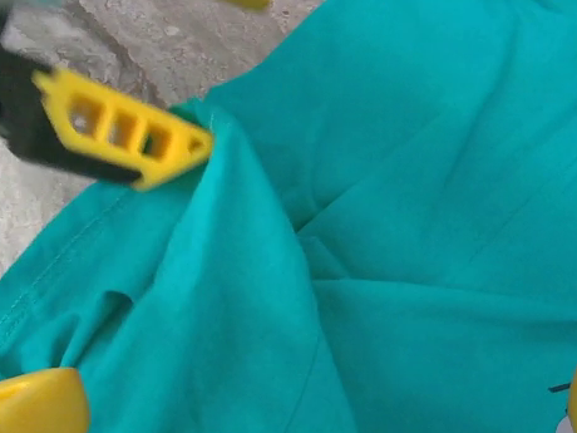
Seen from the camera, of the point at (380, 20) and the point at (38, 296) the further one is the point at (380, 20).
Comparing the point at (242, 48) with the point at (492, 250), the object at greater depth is the point at (242, 48).
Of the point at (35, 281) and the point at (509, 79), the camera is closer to the point at (35, 281).
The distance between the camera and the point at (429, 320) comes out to 22 cm.
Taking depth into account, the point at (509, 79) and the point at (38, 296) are 29 cm apart.
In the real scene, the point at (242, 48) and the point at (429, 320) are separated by 23 cm, point to point.
